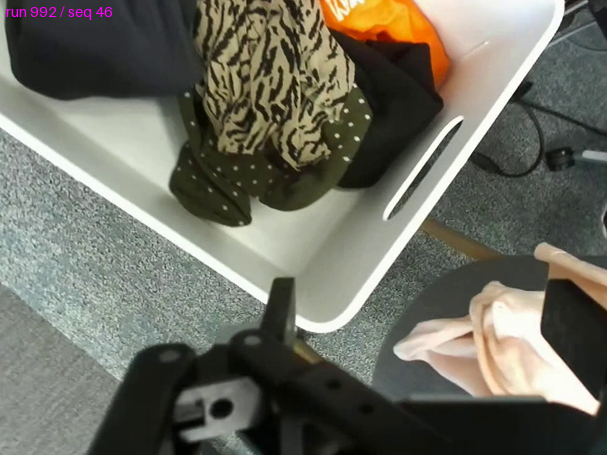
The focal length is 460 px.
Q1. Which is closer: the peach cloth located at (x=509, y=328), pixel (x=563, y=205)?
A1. The peach cloth located at (x=509, y=328).

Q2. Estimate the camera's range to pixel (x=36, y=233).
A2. 109.8 cm.

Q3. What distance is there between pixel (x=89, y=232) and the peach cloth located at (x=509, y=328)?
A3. 100.3 cm.

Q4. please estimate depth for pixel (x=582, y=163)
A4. 127.6 cm.

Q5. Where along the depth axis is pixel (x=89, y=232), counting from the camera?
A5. 111.4 cm.

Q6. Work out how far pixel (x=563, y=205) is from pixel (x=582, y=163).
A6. 13.2 cm.

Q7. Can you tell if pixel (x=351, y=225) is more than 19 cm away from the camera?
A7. Yes.

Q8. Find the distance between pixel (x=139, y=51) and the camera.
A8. 34.6 cm.

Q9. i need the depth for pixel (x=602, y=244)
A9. 131.3 cm.

